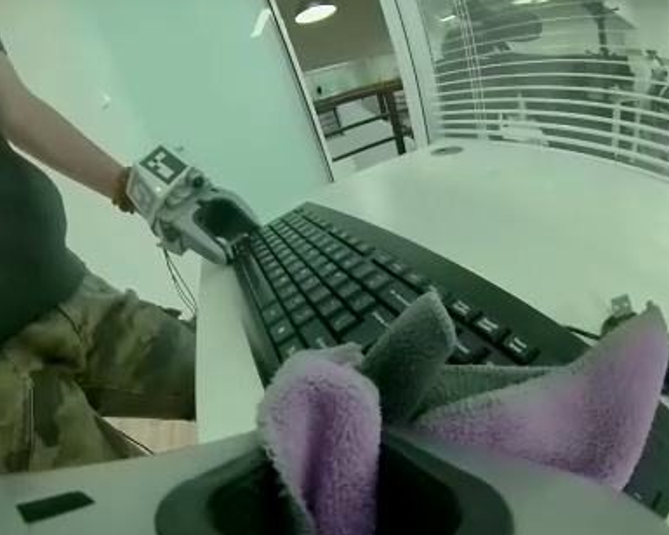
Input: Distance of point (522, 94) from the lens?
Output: approximately 15.1 inches
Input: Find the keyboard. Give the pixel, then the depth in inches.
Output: (351, 284), 8.0 inches
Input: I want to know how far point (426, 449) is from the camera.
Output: approximately 2.8 inches
